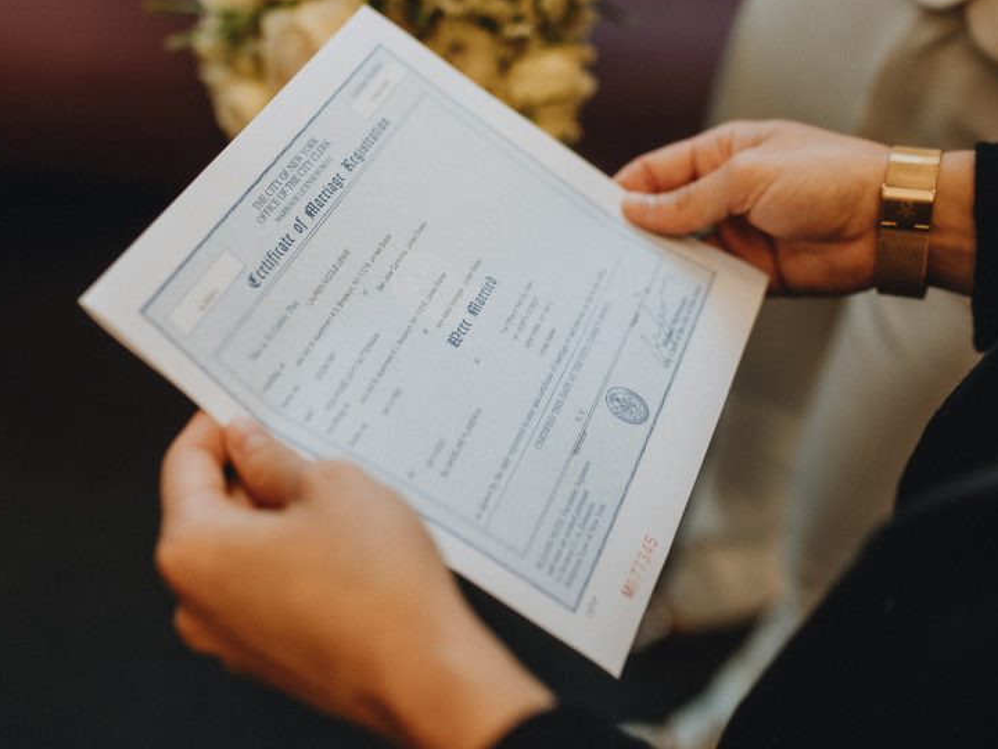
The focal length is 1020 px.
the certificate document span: 25 centimetres
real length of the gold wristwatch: 7 centimetres
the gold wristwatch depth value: 50 centimetres
